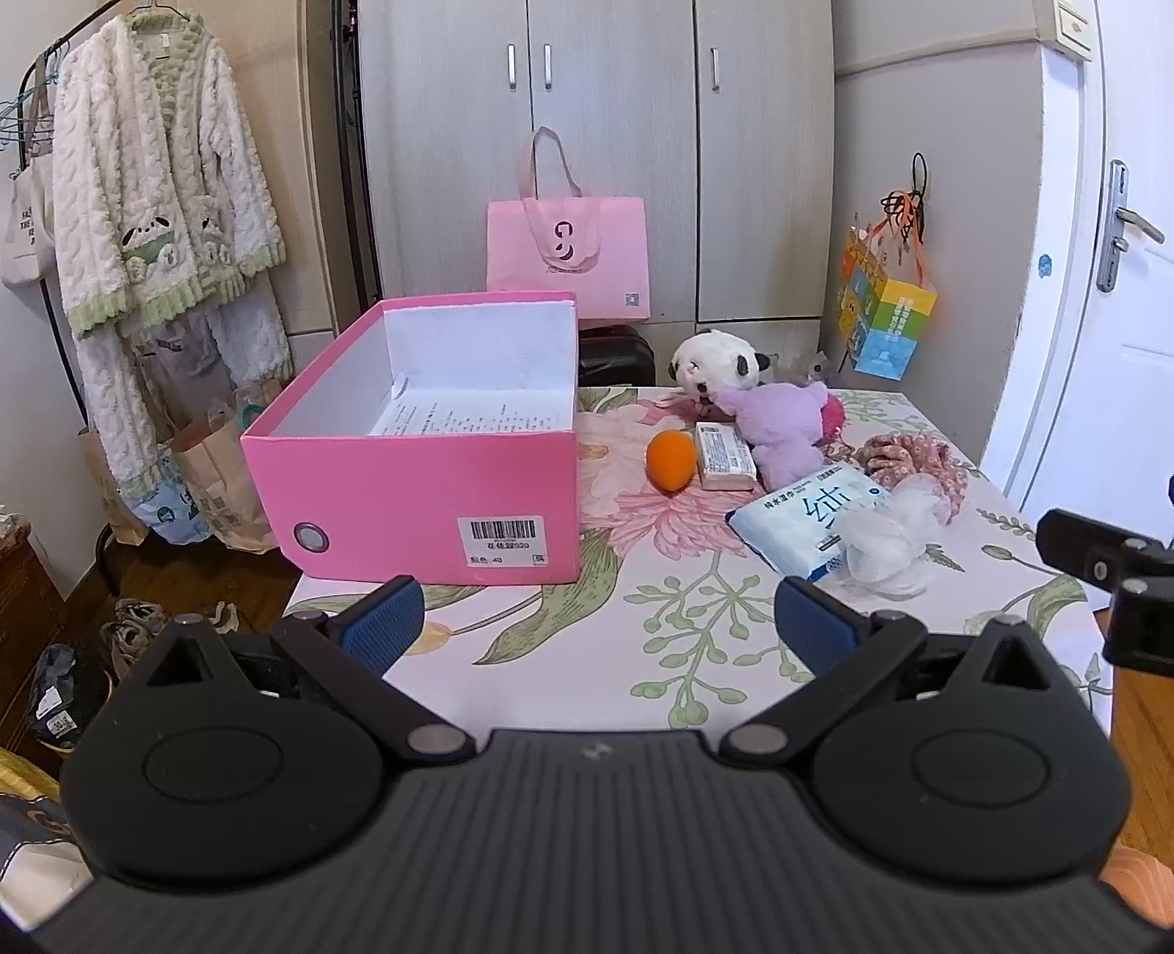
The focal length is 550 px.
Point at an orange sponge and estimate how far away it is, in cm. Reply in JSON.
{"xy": [669, 459], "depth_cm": 40.9}
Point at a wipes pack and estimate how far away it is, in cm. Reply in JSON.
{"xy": [807, 525], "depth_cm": 35.4}
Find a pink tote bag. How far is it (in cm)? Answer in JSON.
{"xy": [566, 253], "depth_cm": 100.5}
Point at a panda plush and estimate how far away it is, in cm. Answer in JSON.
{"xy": [715, 363], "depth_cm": 45.8}
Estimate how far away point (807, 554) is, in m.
0.329
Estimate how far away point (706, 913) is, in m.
0.035
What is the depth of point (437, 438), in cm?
27.4
